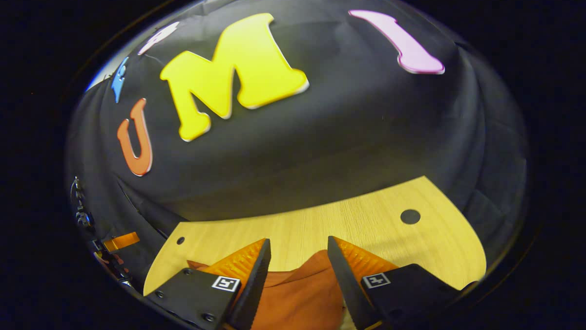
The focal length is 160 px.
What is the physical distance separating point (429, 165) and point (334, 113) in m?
0.368

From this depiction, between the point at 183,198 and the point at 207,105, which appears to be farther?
the point at 183,198

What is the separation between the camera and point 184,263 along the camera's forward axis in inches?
13.41

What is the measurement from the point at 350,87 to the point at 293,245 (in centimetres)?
43.5

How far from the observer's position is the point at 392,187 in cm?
40.3

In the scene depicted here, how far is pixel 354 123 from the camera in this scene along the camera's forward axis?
321 mm

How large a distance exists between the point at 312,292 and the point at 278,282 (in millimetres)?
81

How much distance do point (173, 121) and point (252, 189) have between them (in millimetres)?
338

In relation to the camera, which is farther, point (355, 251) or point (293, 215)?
point (293, 215)

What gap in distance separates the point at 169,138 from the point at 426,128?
745mm

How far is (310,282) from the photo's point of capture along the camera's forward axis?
222 millimetres

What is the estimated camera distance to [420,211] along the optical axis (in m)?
0.281

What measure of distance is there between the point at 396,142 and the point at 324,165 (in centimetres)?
20.3

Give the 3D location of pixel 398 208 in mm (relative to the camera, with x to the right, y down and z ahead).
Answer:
(273, 124, 328)

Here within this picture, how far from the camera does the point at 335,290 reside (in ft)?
0.619

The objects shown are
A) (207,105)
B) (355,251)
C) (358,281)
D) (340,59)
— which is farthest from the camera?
(207,105)

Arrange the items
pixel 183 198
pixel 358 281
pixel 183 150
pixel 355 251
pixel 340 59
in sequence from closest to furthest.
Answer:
pixel 358 281
pixel 355 251
pixel 340 59
pixel 183 150
pixel 183 198

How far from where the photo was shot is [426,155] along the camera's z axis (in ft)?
1.132

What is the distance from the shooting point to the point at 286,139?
1.143ft

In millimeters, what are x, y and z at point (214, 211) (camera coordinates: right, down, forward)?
(-285, 186, 495)

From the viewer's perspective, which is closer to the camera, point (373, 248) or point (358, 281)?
point (358, 281)

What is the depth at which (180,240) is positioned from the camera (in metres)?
0.468

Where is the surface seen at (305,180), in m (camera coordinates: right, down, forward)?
(0.034, 0.045, 0.406)
